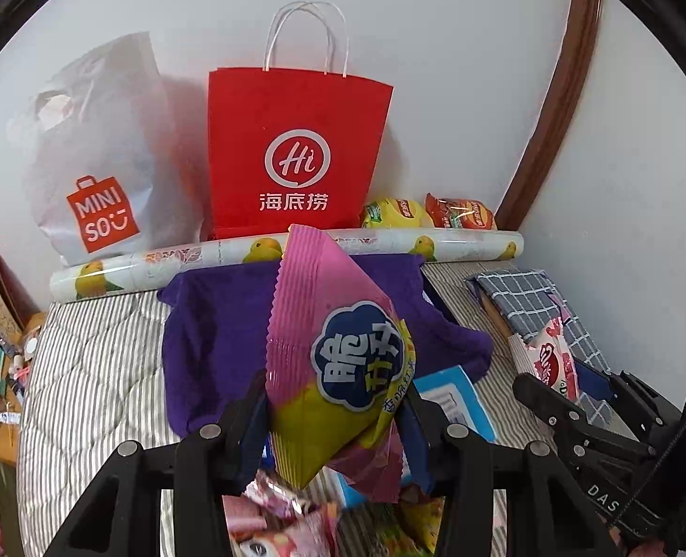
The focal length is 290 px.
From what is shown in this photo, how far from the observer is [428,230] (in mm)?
465

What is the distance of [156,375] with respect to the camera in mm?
254

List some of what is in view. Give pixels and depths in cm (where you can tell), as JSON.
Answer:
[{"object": "white MINISO plastic bag", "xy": [98, 163]}, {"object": "red paper bag", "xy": [295, 154], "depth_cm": 34.2}, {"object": "printed paper roll", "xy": [263, 250], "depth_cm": 35.9}]

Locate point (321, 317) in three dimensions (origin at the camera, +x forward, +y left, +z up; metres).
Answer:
(0.096, 0.007, -0.013)

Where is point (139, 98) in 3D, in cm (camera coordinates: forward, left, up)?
(20.8, 21.3, 20.1)

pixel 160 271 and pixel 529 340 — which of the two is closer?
pixel 160 271

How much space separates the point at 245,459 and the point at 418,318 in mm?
344

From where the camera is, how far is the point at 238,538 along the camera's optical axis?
0.130 meters

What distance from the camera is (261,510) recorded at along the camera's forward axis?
0.164 metres

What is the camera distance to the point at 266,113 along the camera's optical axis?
29.2 cm

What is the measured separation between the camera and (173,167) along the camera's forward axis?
0.999ft

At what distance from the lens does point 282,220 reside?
408mm

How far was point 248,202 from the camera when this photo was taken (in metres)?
0.372

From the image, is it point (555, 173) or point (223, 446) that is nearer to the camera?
point (223, 446)

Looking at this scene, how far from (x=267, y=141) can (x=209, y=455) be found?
0.342 meters

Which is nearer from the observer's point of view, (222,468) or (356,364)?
(222,468)

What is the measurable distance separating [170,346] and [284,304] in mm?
215

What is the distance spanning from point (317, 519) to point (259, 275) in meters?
0.290
